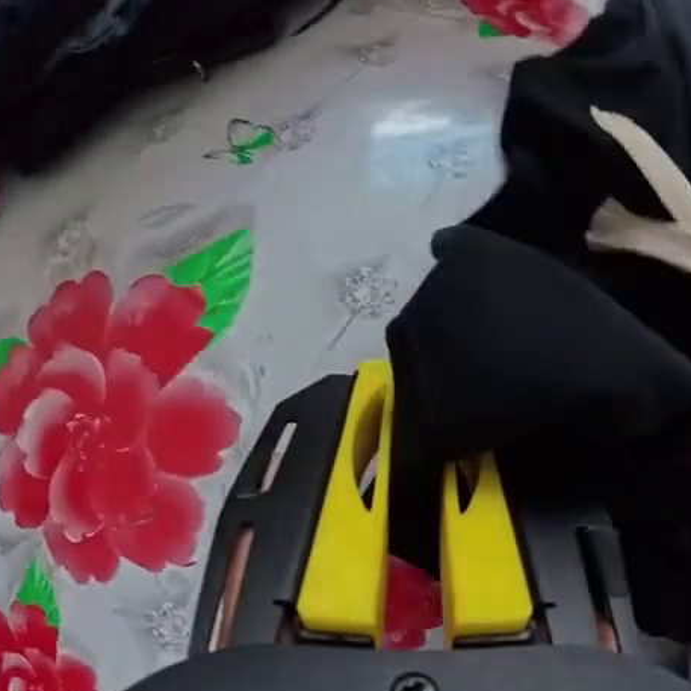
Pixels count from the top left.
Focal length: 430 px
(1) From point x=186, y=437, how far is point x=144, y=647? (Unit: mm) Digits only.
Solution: 153
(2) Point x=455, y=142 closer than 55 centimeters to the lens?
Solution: Yes
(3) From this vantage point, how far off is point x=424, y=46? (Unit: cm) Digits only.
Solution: 36.5
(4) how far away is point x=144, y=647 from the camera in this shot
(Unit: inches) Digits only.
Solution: 9.2
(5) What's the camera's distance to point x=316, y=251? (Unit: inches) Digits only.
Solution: 11.8
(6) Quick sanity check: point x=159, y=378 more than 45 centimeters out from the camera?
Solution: No
